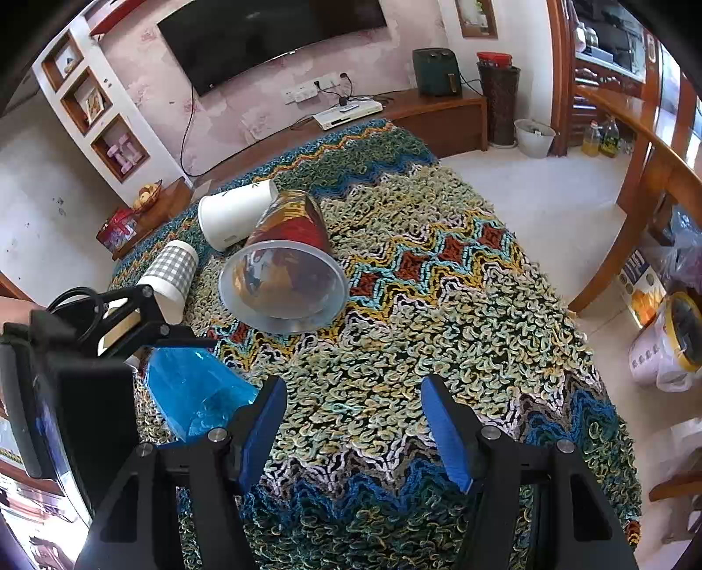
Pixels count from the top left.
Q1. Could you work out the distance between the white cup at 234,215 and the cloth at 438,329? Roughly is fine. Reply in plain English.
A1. A straight line from the white cup at 234,215 to the cloth at 438,329 would be 24 cm long.

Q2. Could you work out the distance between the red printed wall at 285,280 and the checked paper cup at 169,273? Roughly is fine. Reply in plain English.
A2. A straight line from the red printed wall at 285,280 to the checked paper cup at 169,273 would be 14 cm long.

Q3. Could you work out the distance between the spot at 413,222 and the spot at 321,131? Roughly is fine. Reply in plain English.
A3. A straight line from the spot at 413,222 to the spot at 321,131 would be 119 cm long.

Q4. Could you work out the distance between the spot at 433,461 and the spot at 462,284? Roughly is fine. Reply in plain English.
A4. A straight line from the spot at 433,461 to the spot at 462,284 would be 13 cm long.

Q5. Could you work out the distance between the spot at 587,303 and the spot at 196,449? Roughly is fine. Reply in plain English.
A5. A straight line from the spot at 587,303 to the spot at 196,449 would be 106 cm long.

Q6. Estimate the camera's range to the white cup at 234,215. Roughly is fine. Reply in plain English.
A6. The distance from the camera to the white cup at 234,215 is 26 cm.

